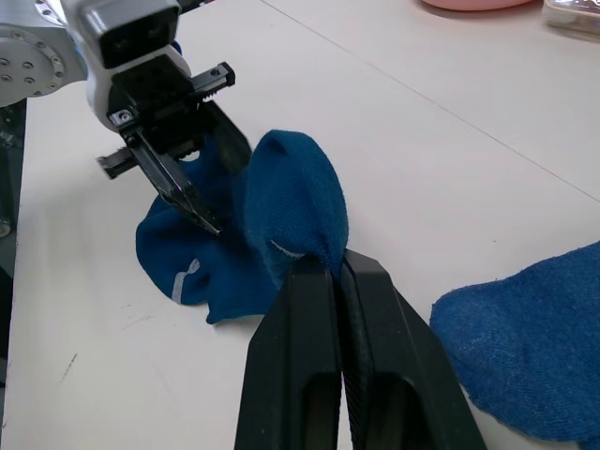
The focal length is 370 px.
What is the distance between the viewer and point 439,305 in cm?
19.8

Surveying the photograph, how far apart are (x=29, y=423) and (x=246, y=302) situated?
5.69 inches

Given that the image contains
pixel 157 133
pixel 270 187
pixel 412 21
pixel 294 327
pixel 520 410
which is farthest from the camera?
pixel 412 21

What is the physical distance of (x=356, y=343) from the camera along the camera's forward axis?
2.56 inches

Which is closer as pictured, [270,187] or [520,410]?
[270,187]

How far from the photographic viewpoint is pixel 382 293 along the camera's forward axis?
0.072 m

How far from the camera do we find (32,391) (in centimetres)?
22.5

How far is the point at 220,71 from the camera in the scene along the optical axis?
0.220 meters

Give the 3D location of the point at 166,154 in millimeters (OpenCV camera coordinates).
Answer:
(-78, -41, 213)

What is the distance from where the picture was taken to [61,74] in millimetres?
252

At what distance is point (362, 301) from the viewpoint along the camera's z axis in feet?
0.229

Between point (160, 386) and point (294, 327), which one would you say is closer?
point (294, 327)

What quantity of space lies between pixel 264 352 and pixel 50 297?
0.274 meters

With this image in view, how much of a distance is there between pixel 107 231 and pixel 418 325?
0.980ft

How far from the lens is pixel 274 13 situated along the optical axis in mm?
523

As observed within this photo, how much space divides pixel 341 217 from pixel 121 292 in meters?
0.222

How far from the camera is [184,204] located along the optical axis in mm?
202

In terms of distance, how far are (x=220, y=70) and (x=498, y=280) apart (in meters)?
0.200

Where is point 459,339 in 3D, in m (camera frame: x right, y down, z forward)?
(0.080, 0.057, 0.183)

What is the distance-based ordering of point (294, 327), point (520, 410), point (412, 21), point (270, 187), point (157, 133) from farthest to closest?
point (412, 21)
point (157, 133)
point (520, 410)
point (270, 187)
point (294, 327)

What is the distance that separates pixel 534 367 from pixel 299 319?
0.473 ft

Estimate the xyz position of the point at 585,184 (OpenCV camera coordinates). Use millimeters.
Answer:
(184, -26, 233)

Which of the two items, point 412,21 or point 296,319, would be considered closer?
point 296,319
